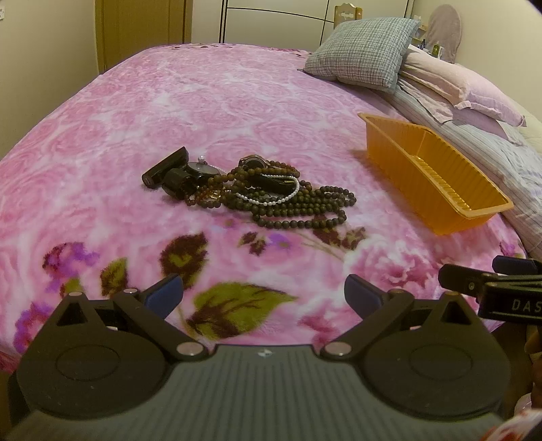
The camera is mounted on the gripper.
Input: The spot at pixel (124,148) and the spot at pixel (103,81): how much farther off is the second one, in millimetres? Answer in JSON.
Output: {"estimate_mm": 237}
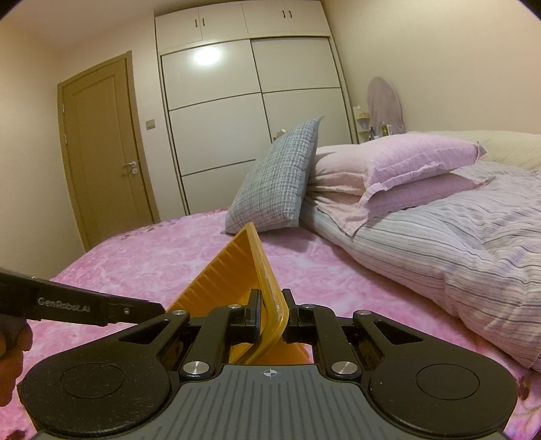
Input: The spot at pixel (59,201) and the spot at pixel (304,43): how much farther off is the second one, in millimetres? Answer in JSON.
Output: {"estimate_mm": 312}
